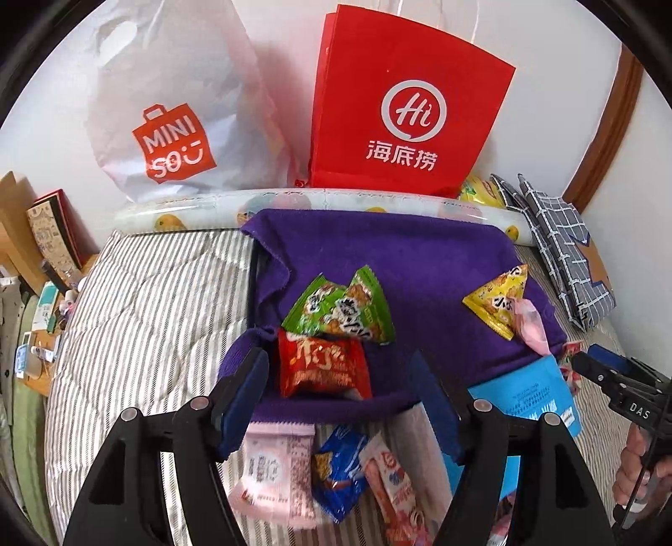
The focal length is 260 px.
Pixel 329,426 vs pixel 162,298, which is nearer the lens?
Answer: Pixel 329,426
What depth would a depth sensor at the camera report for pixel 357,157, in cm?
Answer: Around 30.1 cm
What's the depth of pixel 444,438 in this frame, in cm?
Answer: Around 7.0 cm
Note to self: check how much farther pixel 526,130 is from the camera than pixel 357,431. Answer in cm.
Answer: Around 19.5 cm
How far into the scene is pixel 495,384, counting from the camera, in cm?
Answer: Around 14.9 cm
